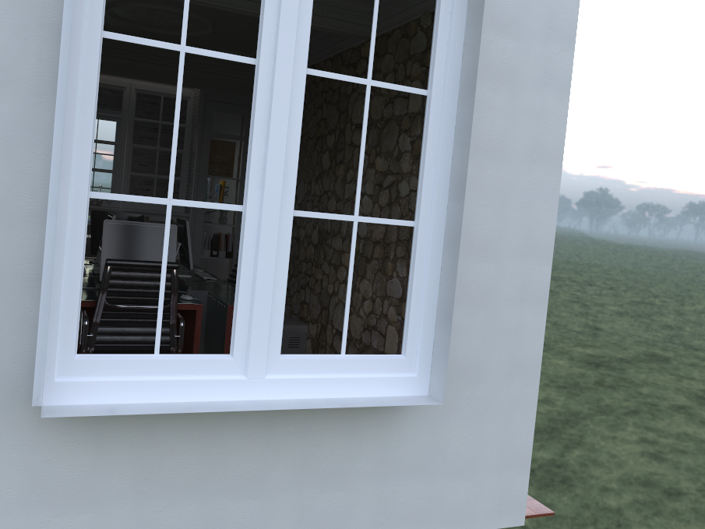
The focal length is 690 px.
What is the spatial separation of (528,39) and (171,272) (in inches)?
94.9

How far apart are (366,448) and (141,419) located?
965 mm

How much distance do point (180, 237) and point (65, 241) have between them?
3658mm

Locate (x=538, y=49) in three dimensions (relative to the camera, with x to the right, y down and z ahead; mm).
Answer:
(864, -997, 3153)

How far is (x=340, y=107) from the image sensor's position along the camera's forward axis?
5.83 m

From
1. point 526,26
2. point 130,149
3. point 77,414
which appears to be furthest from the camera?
point 130,149

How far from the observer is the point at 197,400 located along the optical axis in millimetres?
2555

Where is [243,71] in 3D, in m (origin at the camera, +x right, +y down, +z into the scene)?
(-1.28, -2.26, 8.00)

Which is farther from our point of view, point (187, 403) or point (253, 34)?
point (253, 34)

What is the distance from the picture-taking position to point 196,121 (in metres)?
8.00

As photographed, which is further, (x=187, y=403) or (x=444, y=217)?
(x=444, y=217)

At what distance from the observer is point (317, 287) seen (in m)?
6.07

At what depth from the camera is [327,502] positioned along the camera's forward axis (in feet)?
9.75

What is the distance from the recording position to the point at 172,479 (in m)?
2.69

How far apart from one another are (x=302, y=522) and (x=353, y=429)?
431mm

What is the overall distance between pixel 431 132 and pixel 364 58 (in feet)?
9.22

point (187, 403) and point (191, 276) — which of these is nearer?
point (187, 403)

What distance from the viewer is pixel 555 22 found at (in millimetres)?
3175

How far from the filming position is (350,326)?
17.7ft

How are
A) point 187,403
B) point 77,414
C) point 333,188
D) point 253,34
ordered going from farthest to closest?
point 253,34, point 333,188, point 187,403, point 77,414

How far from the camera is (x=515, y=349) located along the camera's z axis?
10.8 ft

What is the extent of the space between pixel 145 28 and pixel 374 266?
3.48m

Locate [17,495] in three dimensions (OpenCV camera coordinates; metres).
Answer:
(-1.18, 0.81, 2.47)
